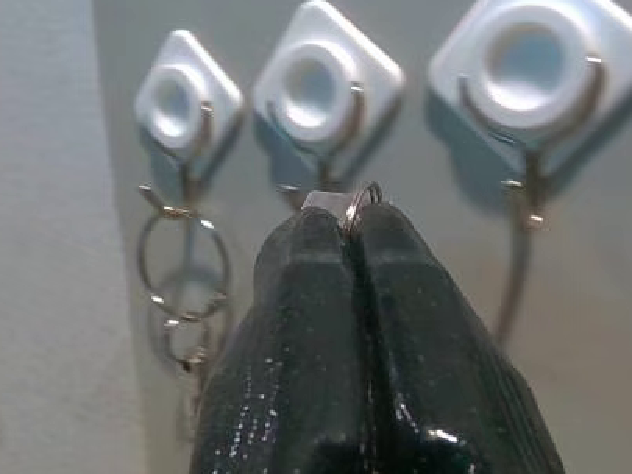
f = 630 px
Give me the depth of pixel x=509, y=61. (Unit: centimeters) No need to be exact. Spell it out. fourteen centimetres
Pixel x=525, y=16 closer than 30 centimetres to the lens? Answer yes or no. yes
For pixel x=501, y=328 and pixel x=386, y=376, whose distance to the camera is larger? pixel x=501, y=328
